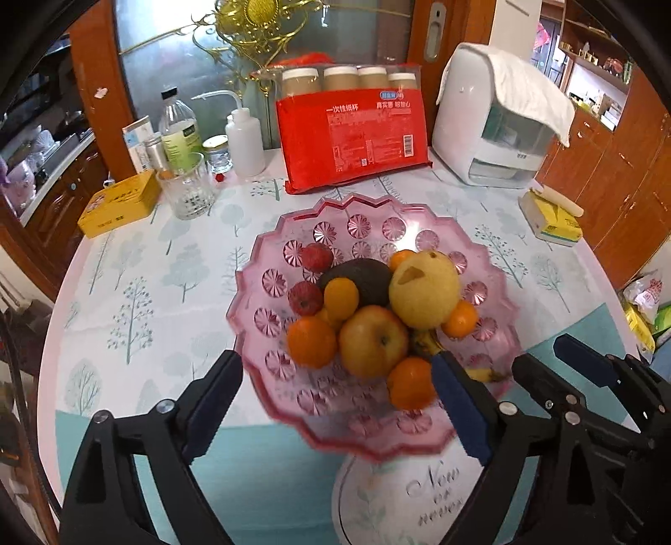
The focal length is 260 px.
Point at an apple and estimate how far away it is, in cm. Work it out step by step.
Position in the image: (373, 337)
Edge pixels: (345, 368), (397, 317)
Apparent size = √((397 - 345)² + (368 - 317)²) = 73 px
Actual size ≈ 6.2 cm
Depth = focal length · actual size / apparent size = 260 · 6.2 / 73 = 22.1 cm
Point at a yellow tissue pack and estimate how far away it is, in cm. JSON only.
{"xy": [550, 222], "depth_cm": 34.6}
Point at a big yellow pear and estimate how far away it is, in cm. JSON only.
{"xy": [425, 290], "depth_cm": 20.3}
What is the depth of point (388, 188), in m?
0.422
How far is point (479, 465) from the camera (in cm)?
18.8
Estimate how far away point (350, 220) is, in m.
0.299
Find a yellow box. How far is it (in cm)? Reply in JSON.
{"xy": [126, 201], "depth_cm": 33.4}
